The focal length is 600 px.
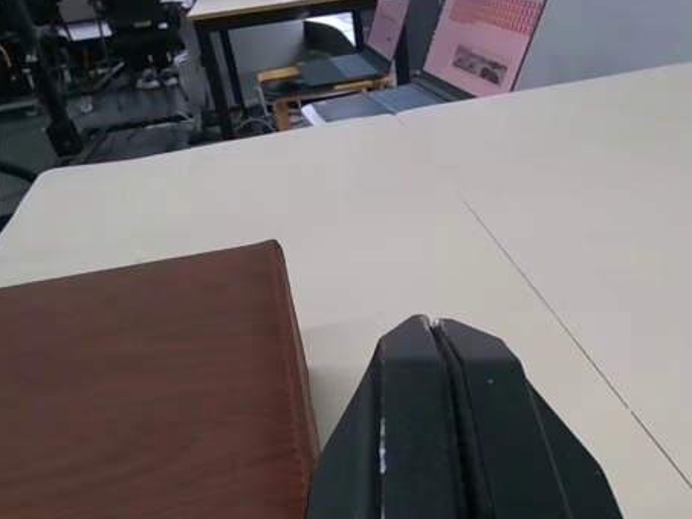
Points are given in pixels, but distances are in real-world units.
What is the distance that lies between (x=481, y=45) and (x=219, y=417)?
1.020m

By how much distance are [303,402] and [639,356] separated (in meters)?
0.189

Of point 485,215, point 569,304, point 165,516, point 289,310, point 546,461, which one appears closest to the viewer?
point 546,461

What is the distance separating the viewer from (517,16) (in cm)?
99.8

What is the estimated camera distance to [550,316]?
33.6cm

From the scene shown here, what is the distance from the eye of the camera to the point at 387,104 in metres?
1.170

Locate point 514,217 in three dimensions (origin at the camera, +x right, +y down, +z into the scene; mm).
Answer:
(126, -31, 445)

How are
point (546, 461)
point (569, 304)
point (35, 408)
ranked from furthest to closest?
point (569, 304)
point (35, 408)
point (546, 461)

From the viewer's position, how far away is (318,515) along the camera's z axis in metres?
0.062

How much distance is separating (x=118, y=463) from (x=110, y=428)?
1.7cm

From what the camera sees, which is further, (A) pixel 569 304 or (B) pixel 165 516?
(A) pixel 569 304

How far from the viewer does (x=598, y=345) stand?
0.309 metres

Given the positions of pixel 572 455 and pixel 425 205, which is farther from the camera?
pixel 425 205

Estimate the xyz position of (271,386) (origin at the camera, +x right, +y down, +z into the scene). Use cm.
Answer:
(-2.7, 4.6, 21.5)

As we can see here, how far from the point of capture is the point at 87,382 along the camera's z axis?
0.225 metres

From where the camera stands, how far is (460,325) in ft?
0.294

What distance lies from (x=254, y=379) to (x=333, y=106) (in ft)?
3.457

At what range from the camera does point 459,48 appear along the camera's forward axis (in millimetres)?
1143

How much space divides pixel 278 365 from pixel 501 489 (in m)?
0.171

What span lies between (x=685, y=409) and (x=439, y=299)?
0.496ft

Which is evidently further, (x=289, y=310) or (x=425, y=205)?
(x=425, y=205)

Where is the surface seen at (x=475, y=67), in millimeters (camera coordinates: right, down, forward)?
(236, -347, 1086)

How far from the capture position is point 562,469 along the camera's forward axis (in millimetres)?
63
